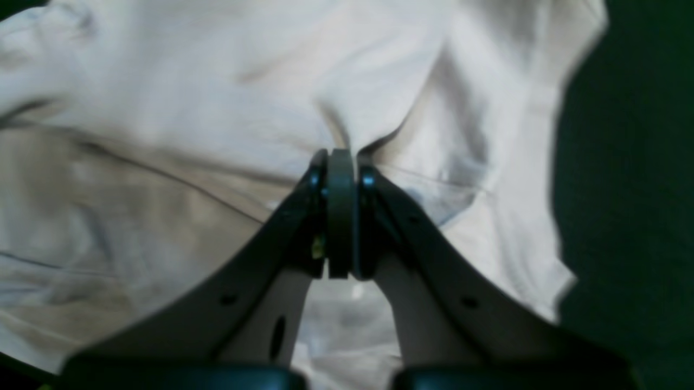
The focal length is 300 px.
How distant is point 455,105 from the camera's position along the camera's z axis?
141 mm

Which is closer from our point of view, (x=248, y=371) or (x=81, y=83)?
(x=248, y=371)

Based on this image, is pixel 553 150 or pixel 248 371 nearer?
pixel 248 371

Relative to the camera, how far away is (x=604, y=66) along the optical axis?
146 millimetres

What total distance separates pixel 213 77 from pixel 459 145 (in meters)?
0.124

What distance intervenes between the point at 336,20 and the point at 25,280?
0.224 metres

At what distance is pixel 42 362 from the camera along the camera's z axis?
0.175 metres

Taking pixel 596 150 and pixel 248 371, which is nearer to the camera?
pixel 248 371

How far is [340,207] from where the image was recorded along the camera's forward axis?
0.297 ft

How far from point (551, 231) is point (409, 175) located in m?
0.086

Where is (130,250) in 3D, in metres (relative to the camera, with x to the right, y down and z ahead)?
(-0.119, 0.030, 0.162)

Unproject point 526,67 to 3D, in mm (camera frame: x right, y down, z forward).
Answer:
(84, -60, 139)

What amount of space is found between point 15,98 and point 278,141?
132 millimetres

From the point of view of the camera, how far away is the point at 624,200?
6.24 inches

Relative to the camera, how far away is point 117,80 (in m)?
0.144

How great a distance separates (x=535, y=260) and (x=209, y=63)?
19.3 cm

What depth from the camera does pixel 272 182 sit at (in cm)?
15.0

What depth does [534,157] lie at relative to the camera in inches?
5.96

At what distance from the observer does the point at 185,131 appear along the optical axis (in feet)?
0.474

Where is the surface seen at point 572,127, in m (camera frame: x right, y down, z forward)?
(0.116, -0.035, 0.152)

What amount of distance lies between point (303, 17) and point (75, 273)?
185 mm
